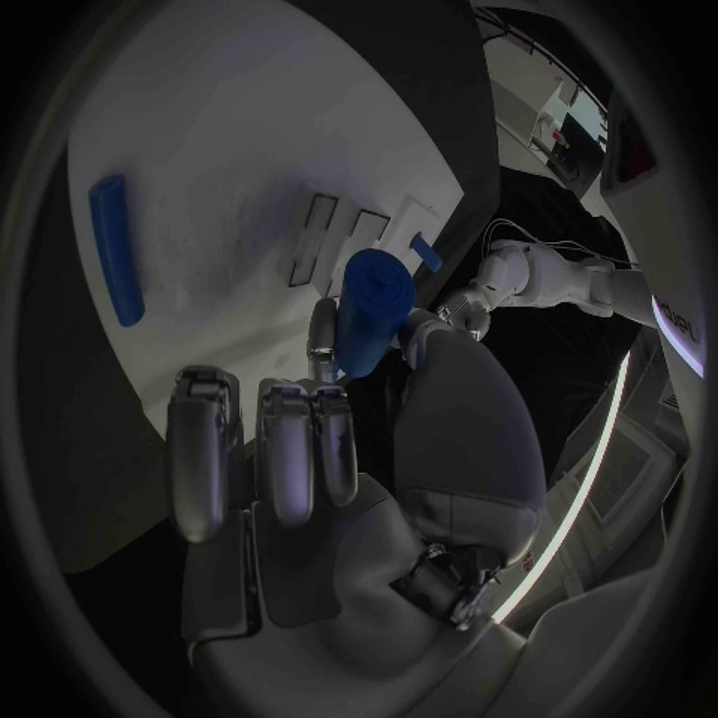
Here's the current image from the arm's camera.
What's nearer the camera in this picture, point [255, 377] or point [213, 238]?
Point [213, 238]
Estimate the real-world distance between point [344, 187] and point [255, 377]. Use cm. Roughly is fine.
15 centimeters
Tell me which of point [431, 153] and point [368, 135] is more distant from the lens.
Point [431, 153]
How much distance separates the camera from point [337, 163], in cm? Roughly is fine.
10 centimeters
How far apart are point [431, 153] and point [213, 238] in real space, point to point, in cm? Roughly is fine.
19 centimeters
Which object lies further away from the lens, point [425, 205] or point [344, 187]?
Point [425, 205]
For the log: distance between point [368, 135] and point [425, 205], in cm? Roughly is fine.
13 centimeters
